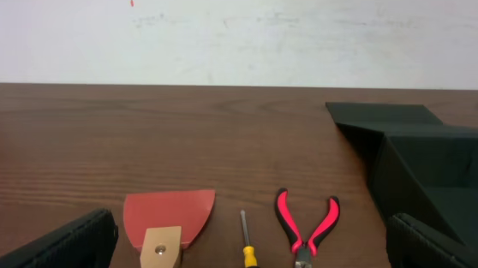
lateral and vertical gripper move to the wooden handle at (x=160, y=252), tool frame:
8.5 cm to the left, 14.3 cm down
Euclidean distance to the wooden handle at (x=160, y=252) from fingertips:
19.9 cm
